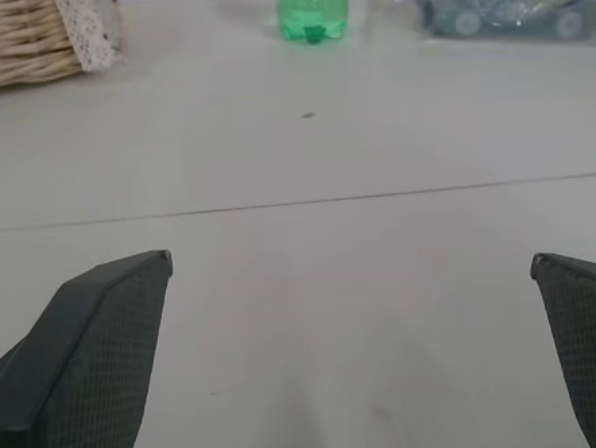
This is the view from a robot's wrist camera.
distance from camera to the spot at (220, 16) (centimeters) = 52.7
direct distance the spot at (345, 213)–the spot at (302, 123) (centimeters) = 10.3
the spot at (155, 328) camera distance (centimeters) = 9.4
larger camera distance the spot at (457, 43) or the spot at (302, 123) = spot at (457, 43)
